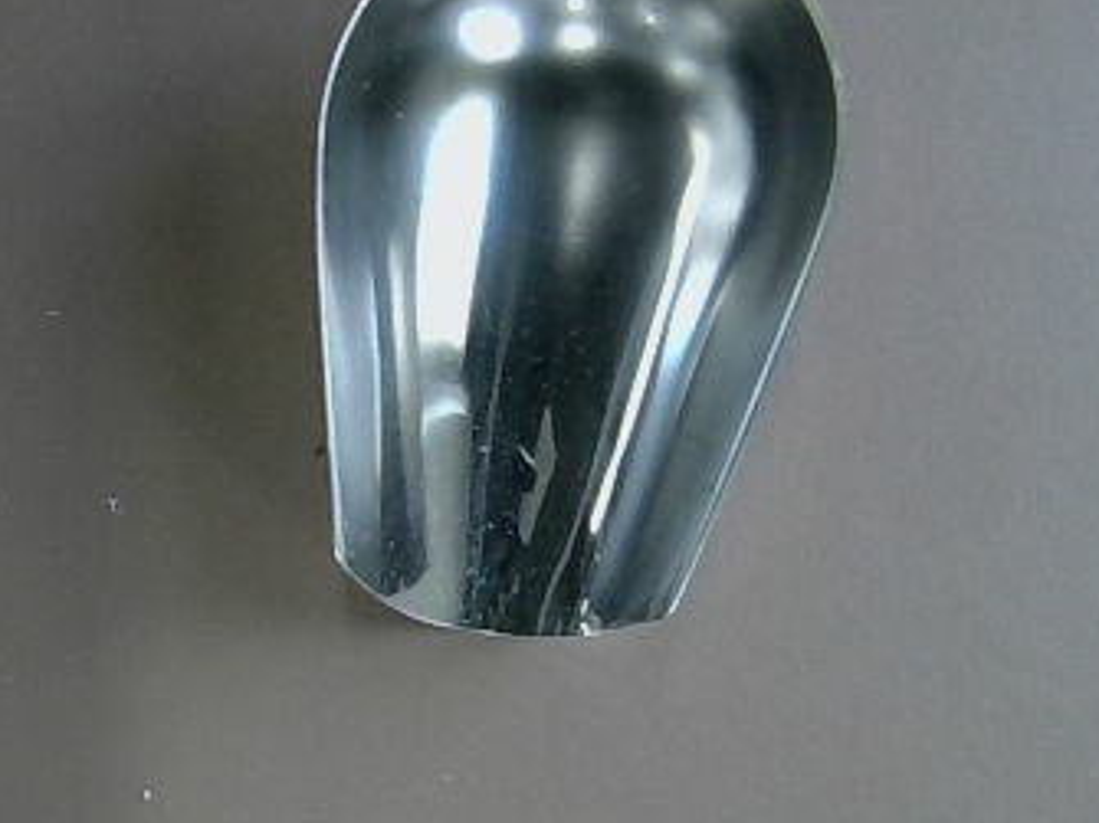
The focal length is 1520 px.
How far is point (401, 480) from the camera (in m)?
0.309
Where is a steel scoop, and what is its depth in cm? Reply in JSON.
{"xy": [579, 247], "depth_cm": 29.5}
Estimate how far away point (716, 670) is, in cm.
32.4
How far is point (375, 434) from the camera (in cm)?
30.5
